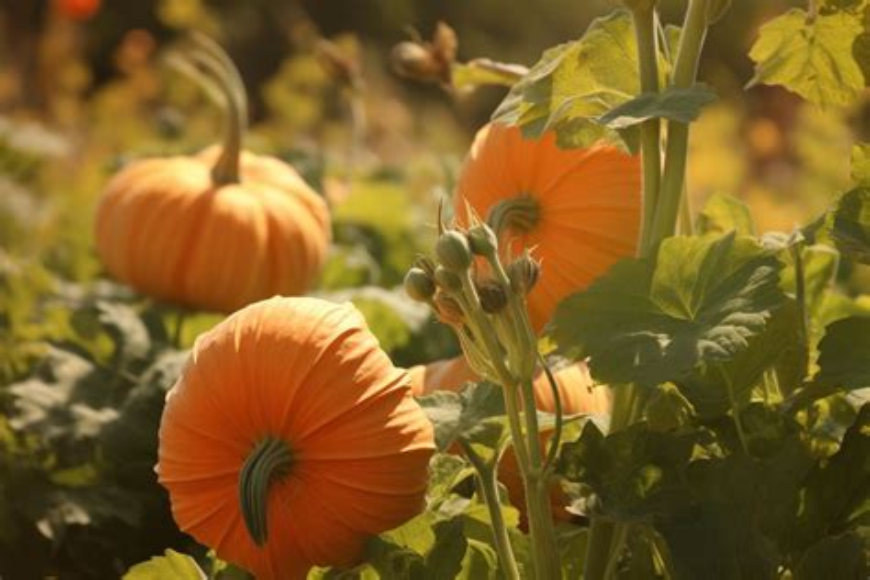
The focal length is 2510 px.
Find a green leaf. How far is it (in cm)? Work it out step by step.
Location: (672, 309)
Endpoints: (560, 347), (780, 268)
Span in the image = √((780 - 560)² + (347 - 268)²) = 234 px
True span ≈ 17.0 cm
Distance = focal length · true span / span in the image = 2510 · 17.0 / 234 = 182.4 cm
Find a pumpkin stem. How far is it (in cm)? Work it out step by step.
Location: (228, 98)
Endpoints: (204, 35), (237, 182)
Span in the image = √((237 - 204)² + (182 - 35)²) = 151 px
True span ≈ 17.0 cm
Distance = focal length · true span / span in the image = 2510 · 17.0 / 151 = 282.6 cm
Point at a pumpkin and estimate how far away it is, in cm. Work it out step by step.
Location: (213, 224)
Endpoints: (96, 224), (329, 226)
Span in the image = √((329 - 96)² + (226 - 224)²) = 233 px
True span ≈ 25.9 cm
Distance = focal length · true span / span in the image = 2510 · 25.9 / 233 = 279.0 cm
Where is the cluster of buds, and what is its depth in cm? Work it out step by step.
Location: (481, 300)
Endpoints: (443, 228), (524, 379)
Span in the image = √((524 - 443)² + (379 - 228)²) = 171 px
True span ≈ 11.9 cm
Distance = focal length · true span / span in the image = 2510 · 11.9 / 171 = 174.7 cm
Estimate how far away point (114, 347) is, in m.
2.52
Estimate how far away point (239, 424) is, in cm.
191.2
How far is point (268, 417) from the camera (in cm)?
190.9
